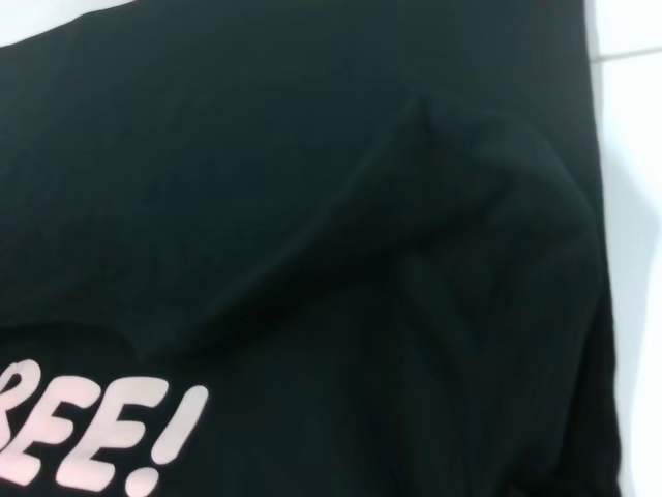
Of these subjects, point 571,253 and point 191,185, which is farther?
point 191,185

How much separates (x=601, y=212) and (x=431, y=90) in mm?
114

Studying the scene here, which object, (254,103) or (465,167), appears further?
(254,103)

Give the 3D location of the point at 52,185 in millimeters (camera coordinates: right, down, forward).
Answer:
(-190, -43, 422)

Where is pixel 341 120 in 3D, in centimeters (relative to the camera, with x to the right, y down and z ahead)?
(0.3, -7.1, 34.3)

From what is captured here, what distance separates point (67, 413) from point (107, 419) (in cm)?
2.6

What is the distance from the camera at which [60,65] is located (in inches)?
20.59

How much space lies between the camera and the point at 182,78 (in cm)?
43.6

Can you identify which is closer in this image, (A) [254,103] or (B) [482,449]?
(B) [482,449]

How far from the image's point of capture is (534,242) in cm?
25.1

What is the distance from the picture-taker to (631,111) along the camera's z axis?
27.9 centimetres

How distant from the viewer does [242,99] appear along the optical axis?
15.55 inches

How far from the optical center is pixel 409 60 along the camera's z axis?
350 mm

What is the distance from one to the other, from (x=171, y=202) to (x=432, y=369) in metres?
0.195

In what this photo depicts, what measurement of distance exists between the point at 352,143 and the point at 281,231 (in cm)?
6.1

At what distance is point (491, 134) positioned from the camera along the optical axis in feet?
0.933

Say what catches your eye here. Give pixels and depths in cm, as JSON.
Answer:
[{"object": "lettering", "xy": [103, 435], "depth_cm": 28.4}]

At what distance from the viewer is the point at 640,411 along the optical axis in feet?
0.682
